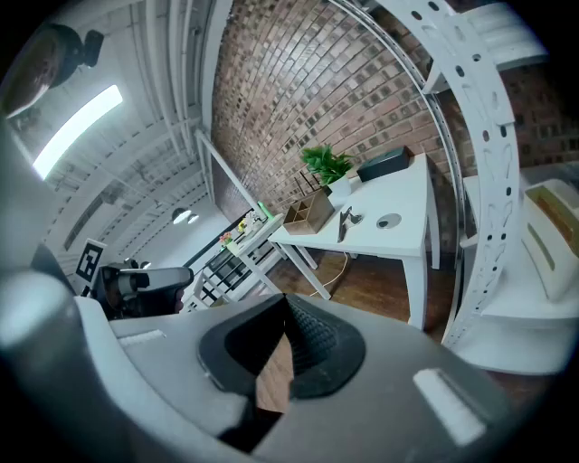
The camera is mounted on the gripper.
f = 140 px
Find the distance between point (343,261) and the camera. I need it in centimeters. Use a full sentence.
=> Point (343,261) lies at roughly 132 cm from the camera.
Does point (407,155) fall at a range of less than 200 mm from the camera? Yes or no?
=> No.
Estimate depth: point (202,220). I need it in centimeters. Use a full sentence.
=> Relative to the camera, point (202,220) sits at a depth of 464 cm.
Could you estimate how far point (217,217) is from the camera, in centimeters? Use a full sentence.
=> Seen from the camera, point (217,217) lies at a depth of 494 cm.
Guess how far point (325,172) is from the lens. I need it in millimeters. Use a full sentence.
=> Along the camera's viewing axis, point (325,172) is 579 mm out.
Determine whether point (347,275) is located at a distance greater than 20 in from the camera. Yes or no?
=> Yes.
